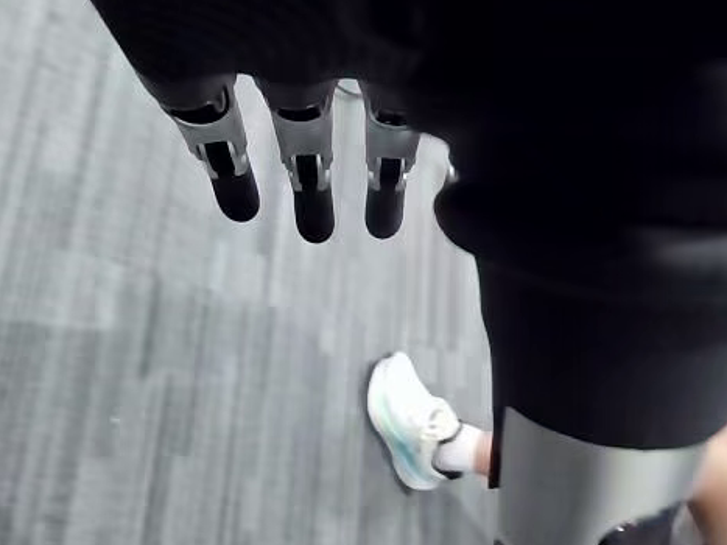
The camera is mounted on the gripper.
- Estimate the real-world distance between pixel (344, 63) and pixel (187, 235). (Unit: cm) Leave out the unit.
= 67.7
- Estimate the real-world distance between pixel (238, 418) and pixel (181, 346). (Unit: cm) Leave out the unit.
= 13.5
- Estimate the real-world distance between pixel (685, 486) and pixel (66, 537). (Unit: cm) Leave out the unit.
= 66.9
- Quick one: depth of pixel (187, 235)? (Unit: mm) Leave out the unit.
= 700
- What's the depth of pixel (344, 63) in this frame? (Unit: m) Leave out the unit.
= 0.070
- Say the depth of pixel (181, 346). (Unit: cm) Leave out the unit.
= 67.1
